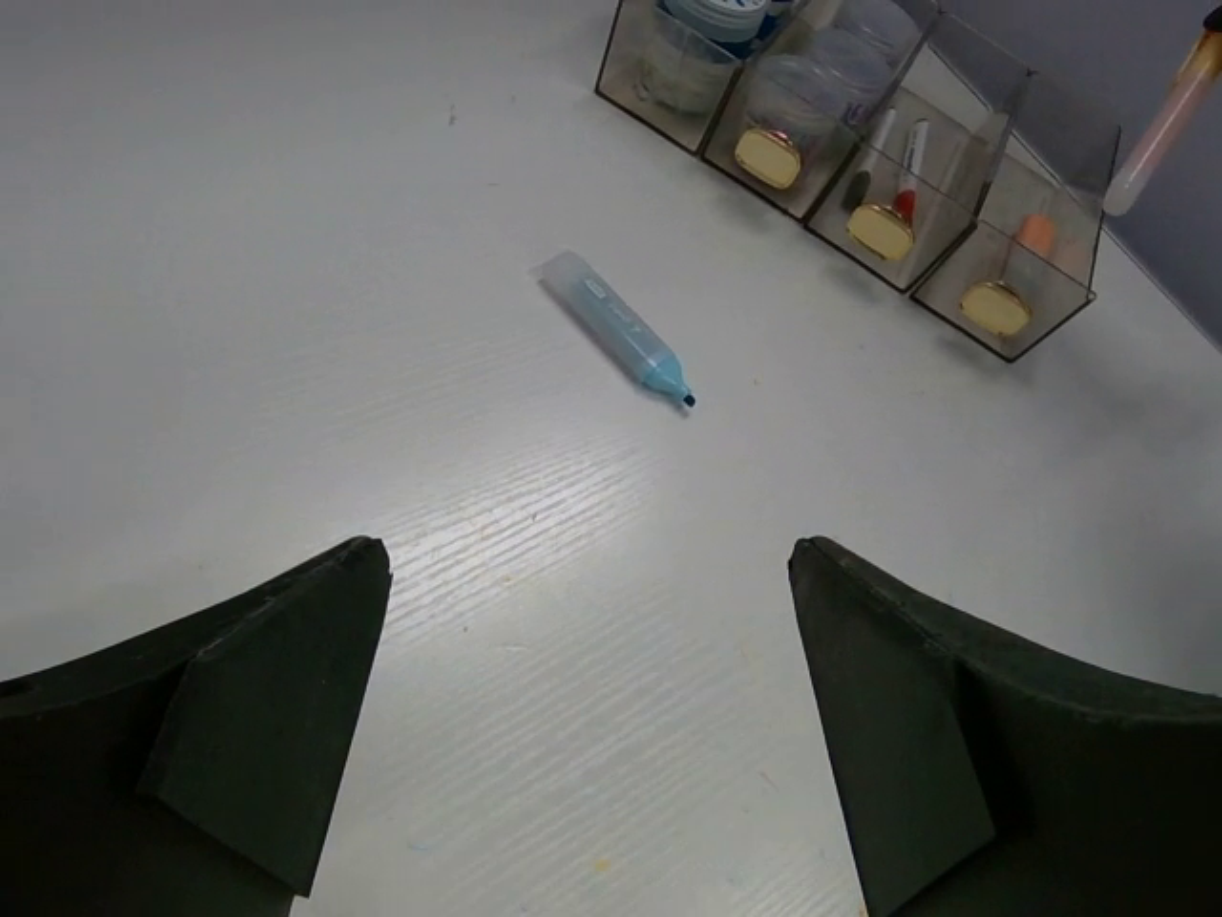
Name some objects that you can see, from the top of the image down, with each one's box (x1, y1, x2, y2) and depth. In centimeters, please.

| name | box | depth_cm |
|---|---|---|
| clear plastic organizer | [703, 0, 939, 220] | 43.3 |
| clear plastic organizer | [596, 0, 834, 153] | 43.8 |
| clear plastic container | [638, 8, 737, 115] | 43.7 |
| clear plastic organizer | [808, 15, 1029, 292] | 41.8 |
| clear plastic container | [800, 29, 894, 128] | 47.1 |
| clear plastic container | [745, 55, 852, 157] | 42.6 |
| clear plastic organizer | [913, 75, 1121, 361] | 41.8 |
| clear plastic container | [808, 88, 999, 292] | 42.3 |
| black marker | [842, 107, 897, 212] | 43.6 |
| orange marker | [1004, 214, 1056, 298] | 51.2 |
| light blue marker | [538, 252, 695, 407] | 37.8 |

